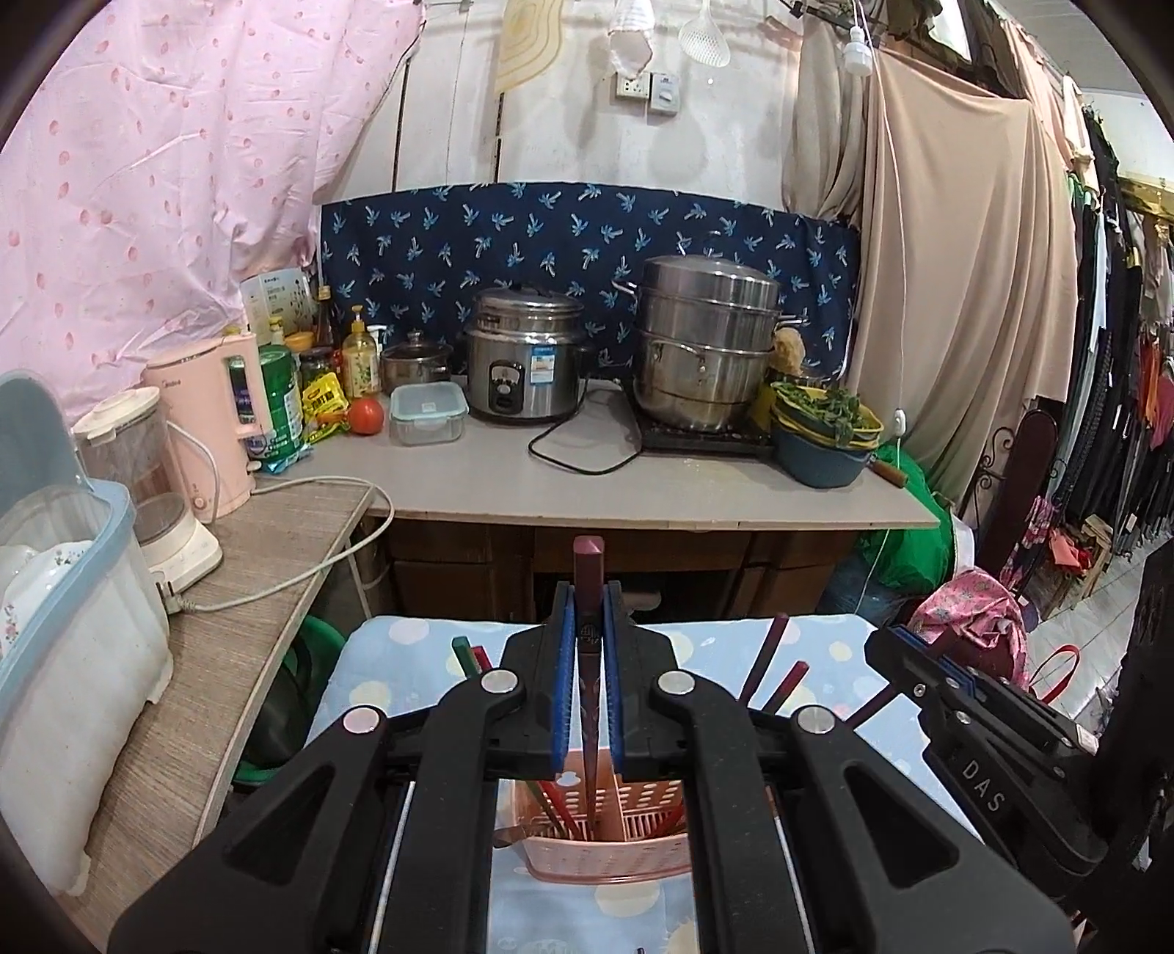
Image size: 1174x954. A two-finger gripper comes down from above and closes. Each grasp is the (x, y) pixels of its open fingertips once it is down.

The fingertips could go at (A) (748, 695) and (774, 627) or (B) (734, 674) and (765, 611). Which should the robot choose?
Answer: A

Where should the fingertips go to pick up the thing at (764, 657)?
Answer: [[740, 652], [785, 670]]

